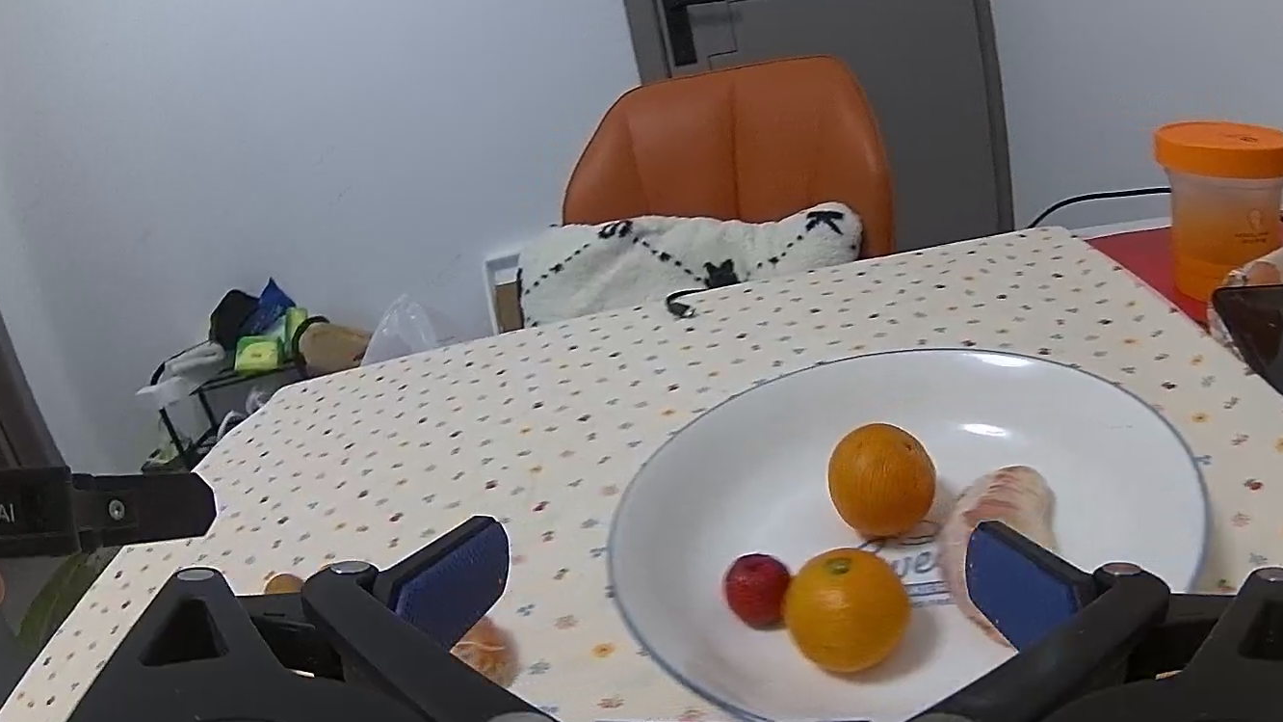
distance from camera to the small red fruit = 9 inches
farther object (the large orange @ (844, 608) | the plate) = the plate
